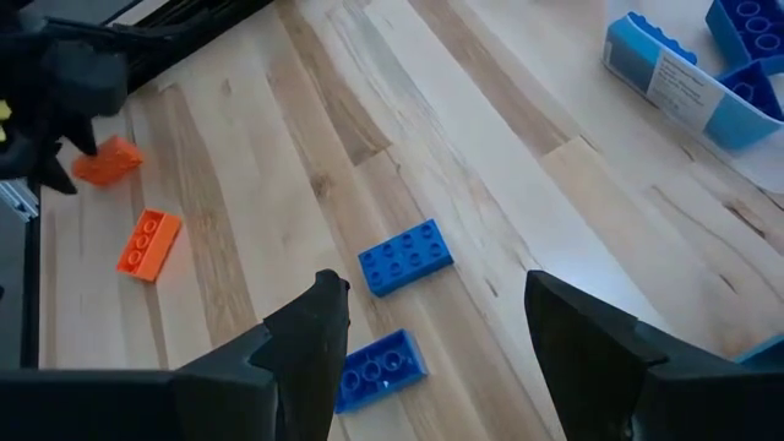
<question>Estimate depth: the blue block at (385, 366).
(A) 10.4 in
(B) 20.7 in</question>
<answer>A</answer>
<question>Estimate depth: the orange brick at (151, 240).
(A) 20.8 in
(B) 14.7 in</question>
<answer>B</answer>
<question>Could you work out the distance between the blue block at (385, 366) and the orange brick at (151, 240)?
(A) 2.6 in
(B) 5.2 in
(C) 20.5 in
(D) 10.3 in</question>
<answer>D</answer>
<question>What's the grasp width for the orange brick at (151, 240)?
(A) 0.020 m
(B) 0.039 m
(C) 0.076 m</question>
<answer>B</answer>
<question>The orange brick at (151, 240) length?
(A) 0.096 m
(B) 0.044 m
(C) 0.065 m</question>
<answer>C</answer>
